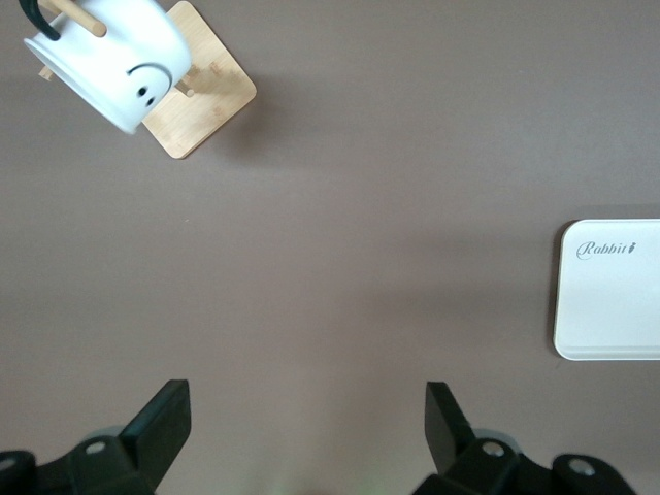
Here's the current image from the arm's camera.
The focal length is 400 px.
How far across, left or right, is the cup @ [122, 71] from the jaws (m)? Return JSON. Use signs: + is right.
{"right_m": -0.15}
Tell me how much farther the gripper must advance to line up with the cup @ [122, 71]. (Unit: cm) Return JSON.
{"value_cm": 15}
